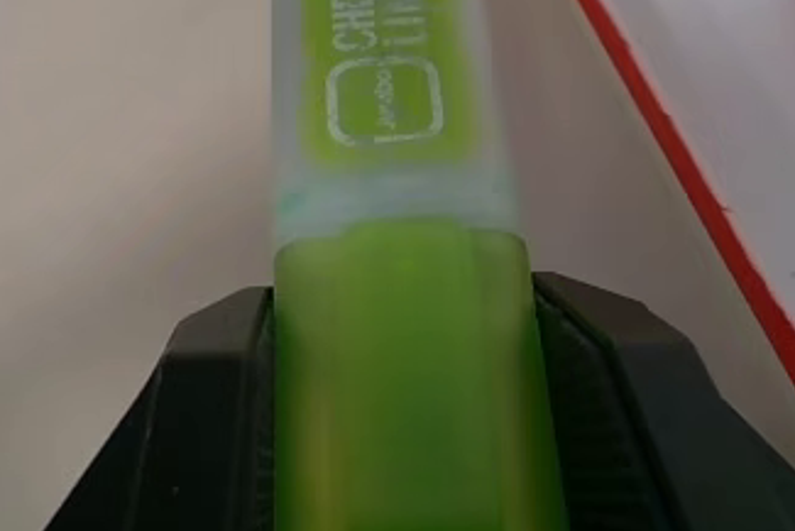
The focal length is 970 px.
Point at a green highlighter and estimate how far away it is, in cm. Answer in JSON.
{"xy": [395, 258], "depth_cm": 8.9}
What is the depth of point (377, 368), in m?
0.084
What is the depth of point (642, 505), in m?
0.064
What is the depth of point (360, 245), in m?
0.090
